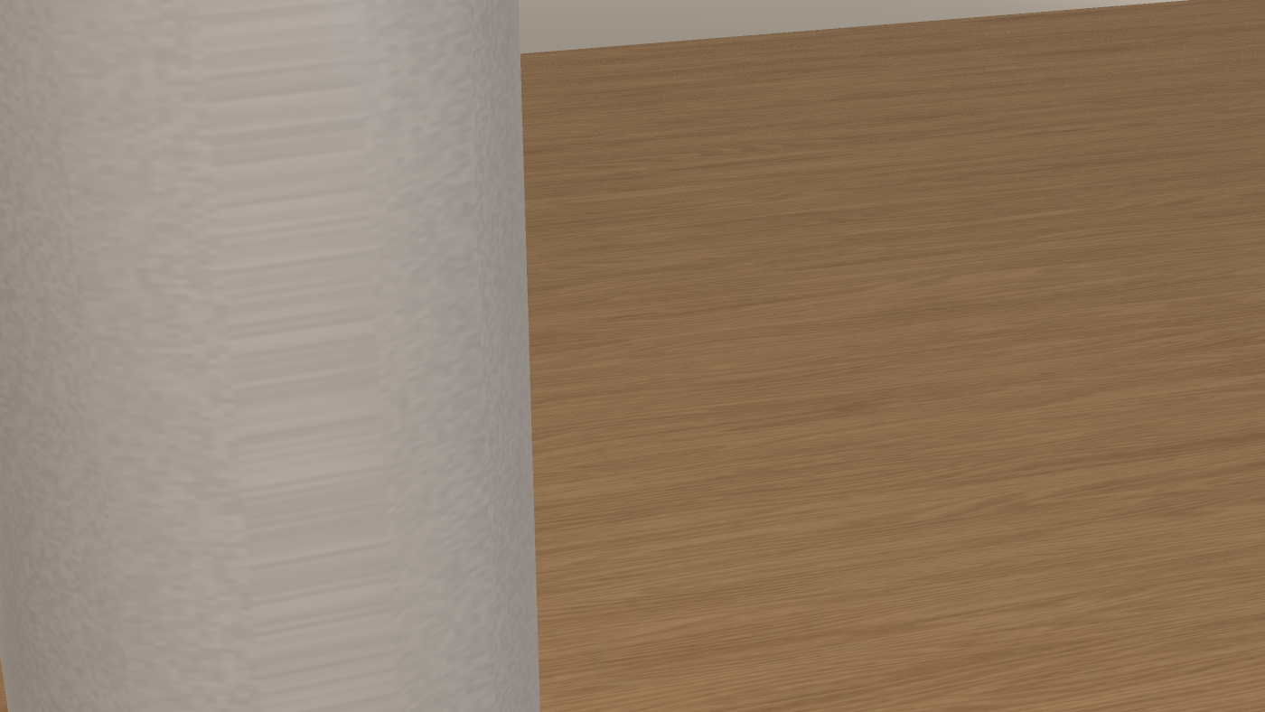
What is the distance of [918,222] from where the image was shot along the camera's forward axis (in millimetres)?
3931

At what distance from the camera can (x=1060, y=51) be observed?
503.4cm

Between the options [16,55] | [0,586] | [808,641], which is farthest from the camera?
[808,641]

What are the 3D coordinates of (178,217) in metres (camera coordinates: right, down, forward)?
(-0.055, -0.017, 0.272)

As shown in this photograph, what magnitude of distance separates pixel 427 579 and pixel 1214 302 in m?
3.404

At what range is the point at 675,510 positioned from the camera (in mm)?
2871

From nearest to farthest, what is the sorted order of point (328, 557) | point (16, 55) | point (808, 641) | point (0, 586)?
1. point (16, 55)
2. point (328, 557)
3. point (0, 586)
4. point (808, 641)

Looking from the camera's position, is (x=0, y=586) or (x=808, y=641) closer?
(x=0, y=586)

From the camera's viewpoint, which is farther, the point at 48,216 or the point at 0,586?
the point at 0,586

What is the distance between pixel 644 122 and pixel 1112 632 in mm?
2146

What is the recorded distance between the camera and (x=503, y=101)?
0.974 feet

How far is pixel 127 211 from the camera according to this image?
0.273 metres

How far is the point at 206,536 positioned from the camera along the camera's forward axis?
29.0cm

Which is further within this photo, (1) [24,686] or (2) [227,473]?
(1) [24,686]

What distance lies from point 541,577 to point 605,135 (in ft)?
6.087

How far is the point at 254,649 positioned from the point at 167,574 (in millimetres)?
15

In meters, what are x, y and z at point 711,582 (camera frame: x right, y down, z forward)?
(0.095, 0.271, 2.690)

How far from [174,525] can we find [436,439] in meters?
0.036

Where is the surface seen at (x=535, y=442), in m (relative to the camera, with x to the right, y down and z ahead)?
(-0.132, 0.118, 3.065)

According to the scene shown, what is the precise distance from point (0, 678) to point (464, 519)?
229.7 cm

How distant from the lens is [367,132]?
27.5cm

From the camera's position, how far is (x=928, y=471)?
2982mm

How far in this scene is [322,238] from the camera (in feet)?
0.910
